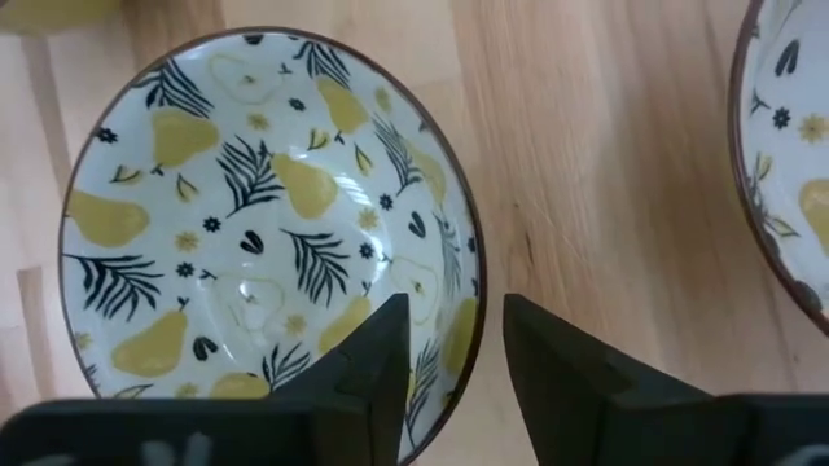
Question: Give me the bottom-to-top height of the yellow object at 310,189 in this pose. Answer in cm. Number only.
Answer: 2.4

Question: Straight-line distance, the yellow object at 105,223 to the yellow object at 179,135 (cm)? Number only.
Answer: 3.4

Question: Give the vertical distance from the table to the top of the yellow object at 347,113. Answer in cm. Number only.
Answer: 4.4

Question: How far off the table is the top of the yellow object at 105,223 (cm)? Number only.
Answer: 5.5

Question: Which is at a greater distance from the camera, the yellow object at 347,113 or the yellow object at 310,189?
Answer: yellow object at 310,189

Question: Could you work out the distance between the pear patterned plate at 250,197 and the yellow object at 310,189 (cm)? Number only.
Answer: 2.1

